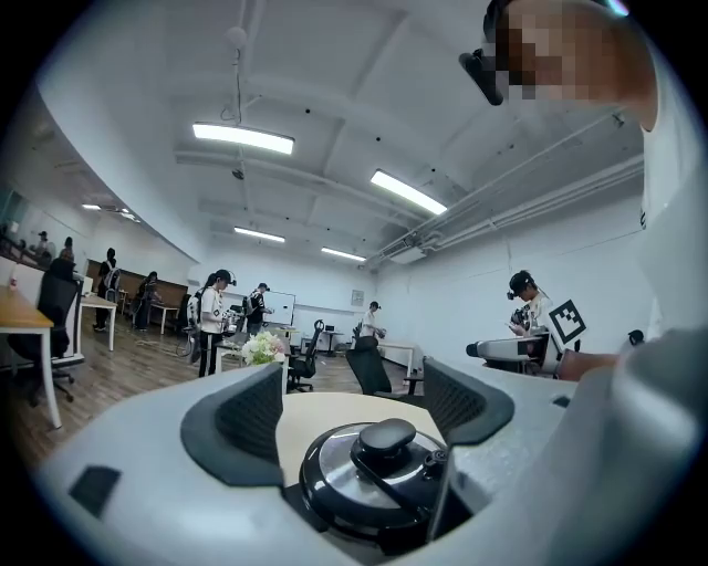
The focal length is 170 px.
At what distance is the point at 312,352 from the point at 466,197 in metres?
3.248

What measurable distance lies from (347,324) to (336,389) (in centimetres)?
298.6

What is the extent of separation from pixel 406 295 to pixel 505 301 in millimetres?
2593

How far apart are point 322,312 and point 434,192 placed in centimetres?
448.8

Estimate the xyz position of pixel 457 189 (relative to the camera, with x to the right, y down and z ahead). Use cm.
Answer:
(198.3, -178.8, 272.6)

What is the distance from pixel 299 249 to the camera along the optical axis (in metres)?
5.022

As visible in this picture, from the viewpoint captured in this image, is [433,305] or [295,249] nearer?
[433,305]

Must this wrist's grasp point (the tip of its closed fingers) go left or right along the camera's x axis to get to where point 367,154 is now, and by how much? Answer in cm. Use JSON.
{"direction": "right", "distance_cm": 19.0}

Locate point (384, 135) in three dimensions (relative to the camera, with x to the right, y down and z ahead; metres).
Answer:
(0.426, -2.168, 1.998)

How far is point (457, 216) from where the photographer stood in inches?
111.92

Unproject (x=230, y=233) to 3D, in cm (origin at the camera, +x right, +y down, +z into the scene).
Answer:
(-375.7, -142.2, 424.3)

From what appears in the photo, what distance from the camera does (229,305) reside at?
4.214 m

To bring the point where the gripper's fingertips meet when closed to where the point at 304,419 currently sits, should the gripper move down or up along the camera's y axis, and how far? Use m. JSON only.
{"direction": "down", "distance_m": 0.528}

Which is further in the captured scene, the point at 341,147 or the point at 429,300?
the point at 429,300

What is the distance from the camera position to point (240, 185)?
2.863m

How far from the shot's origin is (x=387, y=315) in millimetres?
5164

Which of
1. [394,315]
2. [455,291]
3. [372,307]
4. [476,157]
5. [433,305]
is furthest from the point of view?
[394,315]

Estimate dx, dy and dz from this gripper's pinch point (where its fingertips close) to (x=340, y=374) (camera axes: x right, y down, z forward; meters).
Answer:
(-0.352, 2.021, 3.304)

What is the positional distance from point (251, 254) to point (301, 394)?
502.8 cm

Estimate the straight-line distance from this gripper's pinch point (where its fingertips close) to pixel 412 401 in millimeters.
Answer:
1676

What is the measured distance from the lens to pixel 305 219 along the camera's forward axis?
4042 millimetres

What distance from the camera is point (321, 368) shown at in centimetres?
360.4

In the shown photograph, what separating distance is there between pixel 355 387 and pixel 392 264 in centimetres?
393.6

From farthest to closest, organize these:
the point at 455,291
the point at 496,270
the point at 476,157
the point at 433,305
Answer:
the point at 433,305 > the point at 455,291 > the point at 496,270 > the point at 476,157

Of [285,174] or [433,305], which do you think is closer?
[285,174]

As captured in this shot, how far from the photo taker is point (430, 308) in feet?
12.254

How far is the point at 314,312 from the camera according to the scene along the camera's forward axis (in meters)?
5.177
